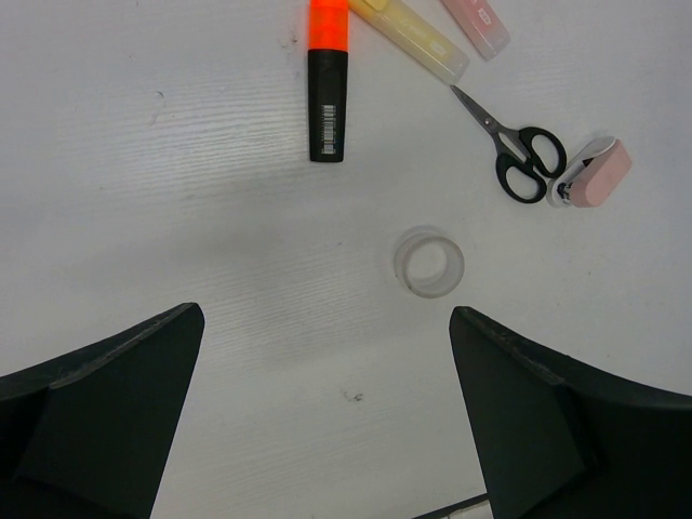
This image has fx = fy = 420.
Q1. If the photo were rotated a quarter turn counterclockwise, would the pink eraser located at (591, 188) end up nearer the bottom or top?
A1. Top

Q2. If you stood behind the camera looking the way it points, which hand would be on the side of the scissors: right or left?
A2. Right

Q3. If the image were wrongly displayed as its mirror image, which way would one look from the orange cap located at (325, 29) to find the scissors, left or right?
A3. Left

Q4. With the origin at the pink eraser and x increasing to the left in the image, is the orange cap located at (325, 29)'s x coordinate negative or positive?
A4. Positive

